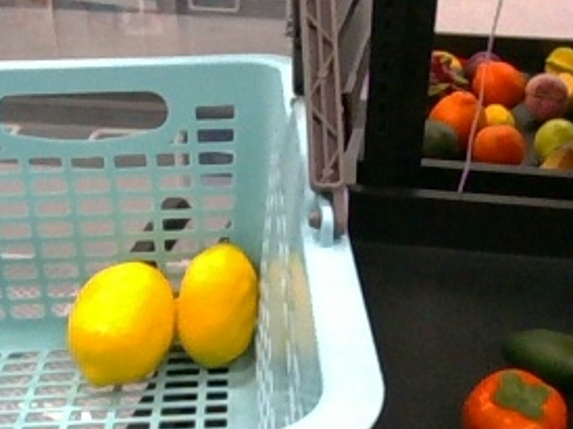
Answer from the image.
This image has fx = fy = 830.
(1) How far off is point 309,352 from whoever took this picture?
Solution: 0.269 m
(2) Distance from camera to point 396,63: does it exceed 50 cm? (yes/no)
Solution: Yes
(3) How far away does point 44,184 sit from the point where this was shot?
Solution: 0.550 m
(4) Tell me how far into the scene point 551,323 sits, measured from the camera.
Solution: 0.888 m
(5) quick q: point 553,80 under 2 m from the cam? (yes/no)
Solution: Yes
